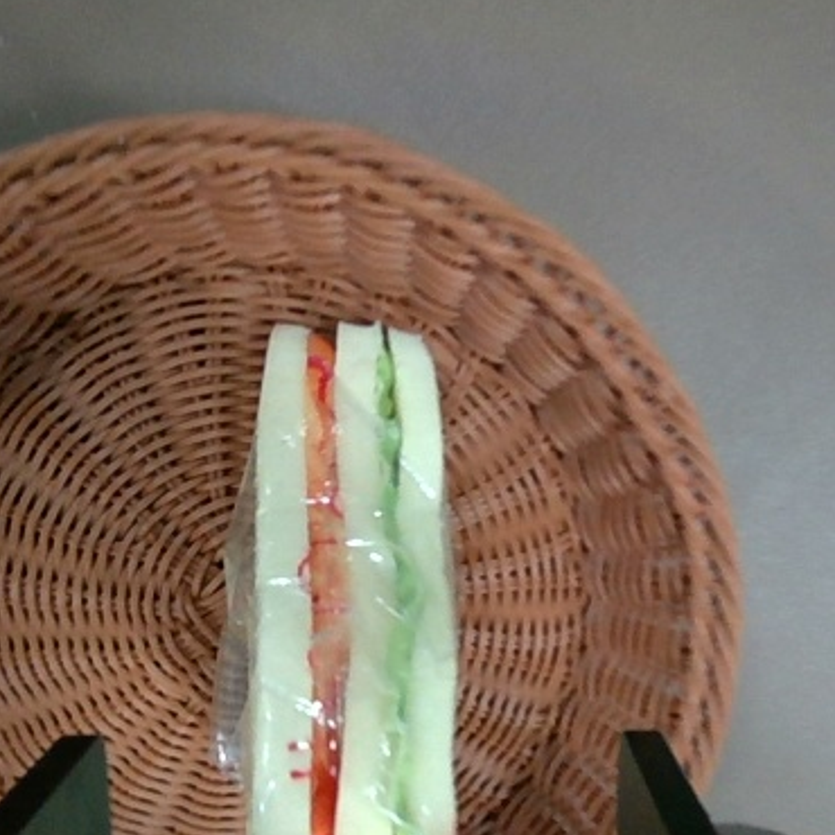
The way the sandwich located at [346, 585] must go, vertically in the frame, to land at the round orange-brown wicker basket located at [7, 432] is up.
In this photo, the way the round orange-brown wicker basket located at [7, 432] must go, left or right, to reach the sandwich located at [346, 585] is right.
